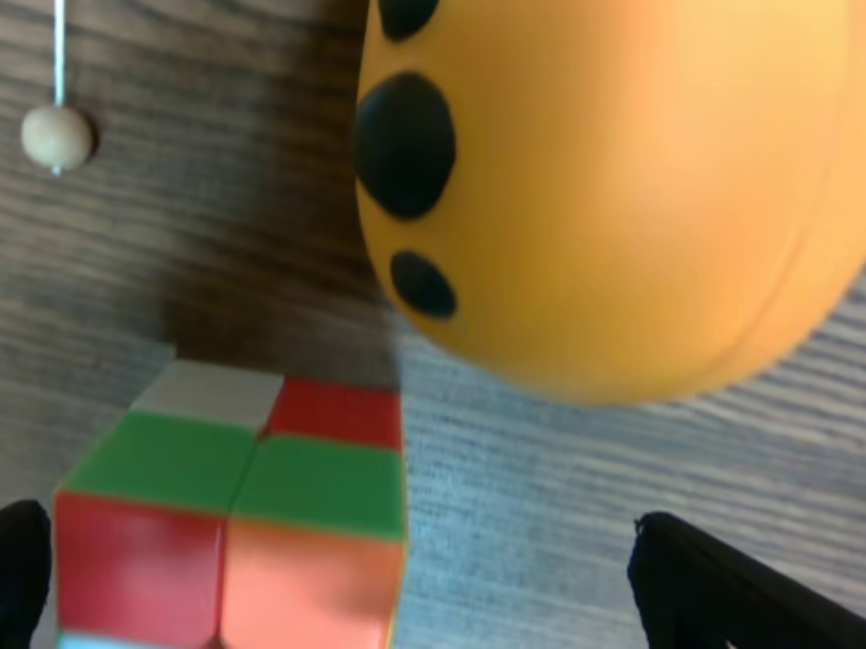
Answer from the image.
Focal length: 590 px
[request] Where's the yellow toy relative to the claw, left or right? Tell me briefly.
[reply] Hmm, right.
